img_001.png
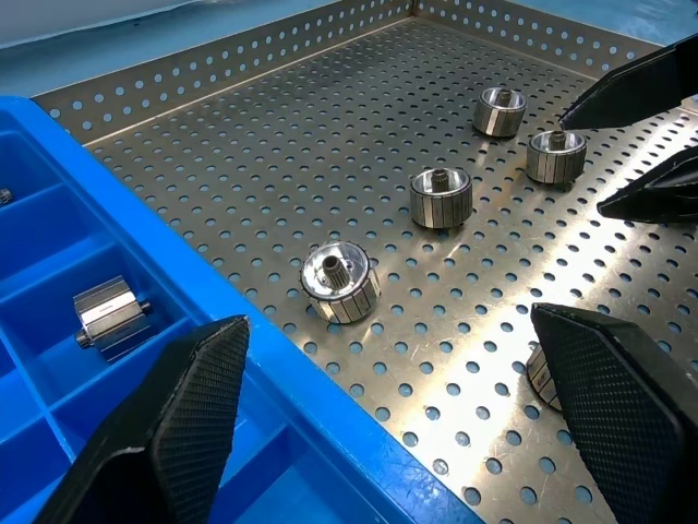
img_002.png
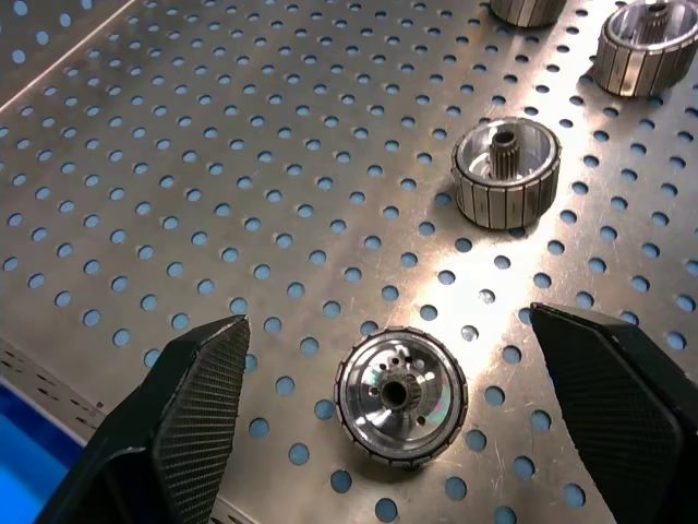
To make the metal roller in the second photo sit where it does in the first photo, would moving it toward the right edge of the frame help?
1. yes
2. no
2
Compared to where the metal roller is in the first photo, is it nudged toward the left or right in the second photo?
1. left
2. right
2
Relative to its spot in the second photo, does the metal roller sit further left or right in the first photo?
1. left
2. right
1
